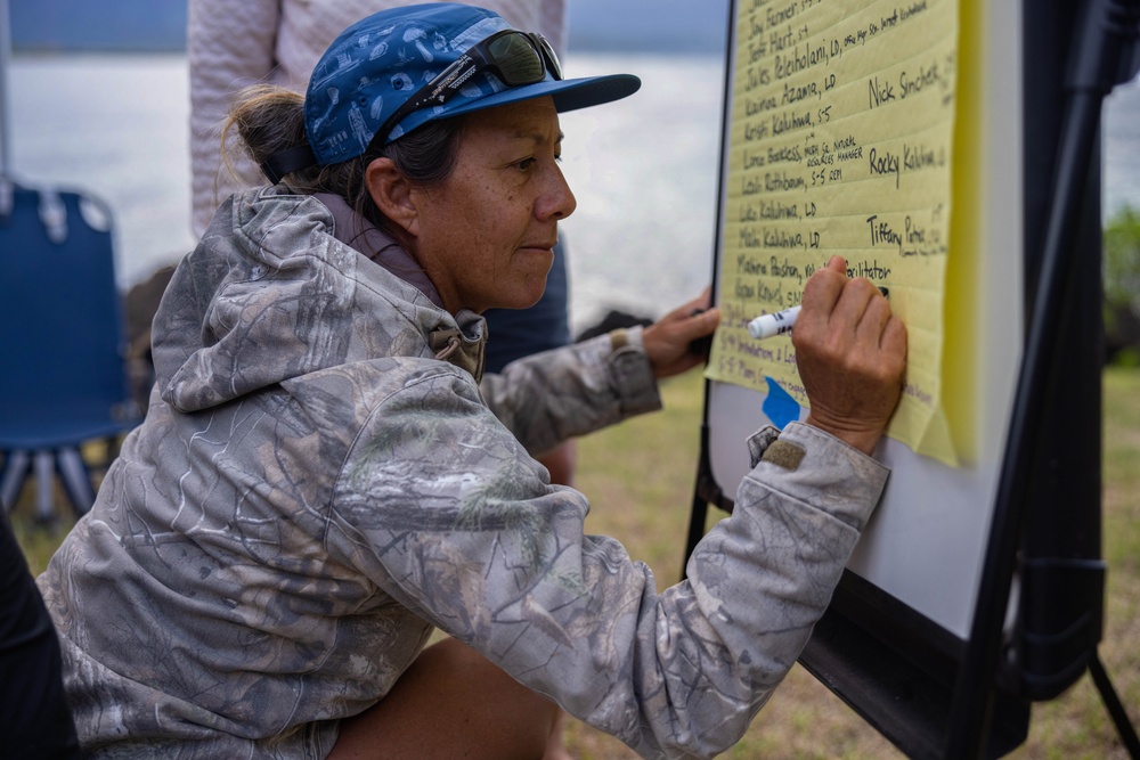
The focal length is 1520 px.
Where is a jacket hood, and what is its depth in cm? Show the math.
Pixel: (288, 304)
Edges: (159, 309), (478, 316)
Size in pixels = sqrt((478 - 159)**2 + (316 - 309)**2) = 319 px
Actual size ~ 24.1 cm
Distance from the camera = focal length * actual size / size in pixels = 1520 * 24.1 / 319 = 114.8 cm
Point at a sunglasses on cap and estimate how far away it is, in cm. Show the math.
Pixel: (482, 56)
Edges: (373, 138), (548, 42)
Size in pixels = sqrt((548 - 373)**2 + (138 - 42)**2) = 200 px
Actual size ~ 15.9 cm
Distance from the camera = focal length * actual size / size in pixels = 1520 * 15.9 / 200 = 120.8 cm
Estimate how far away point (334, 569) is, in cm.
114.6
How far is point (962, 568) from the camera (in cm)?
105.3
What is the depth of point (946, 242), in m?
1.021
